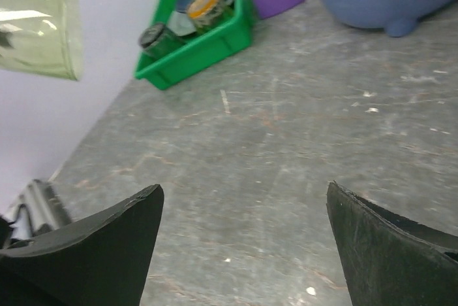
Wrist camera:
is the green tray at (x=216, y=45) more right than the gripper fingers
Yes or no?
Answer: No.
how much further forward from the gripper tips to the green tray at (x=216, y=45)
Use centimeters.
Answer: Roughly 38.7 cm.
